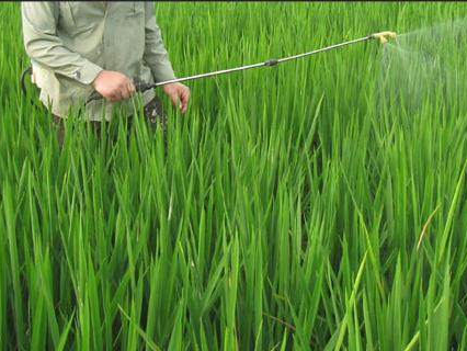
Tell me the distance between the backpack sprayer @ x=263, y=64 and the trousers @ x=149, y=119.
~0.44 metres
